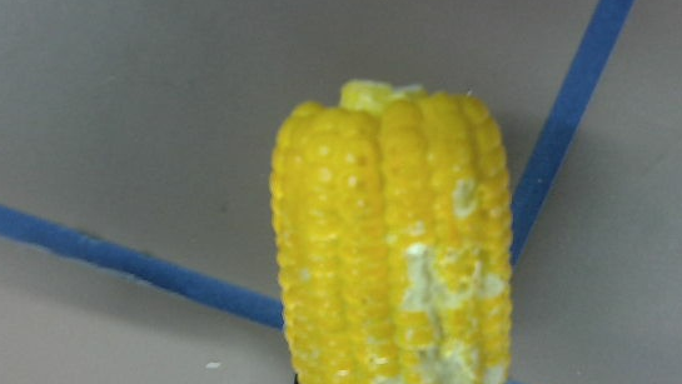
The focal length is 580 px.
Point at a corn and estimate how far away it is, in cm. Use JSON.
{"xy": [391, 180], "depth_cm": 11.0}
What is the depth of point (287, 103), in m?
0.179
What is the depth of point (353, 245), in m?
0.112
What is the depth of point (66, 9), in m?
0.172
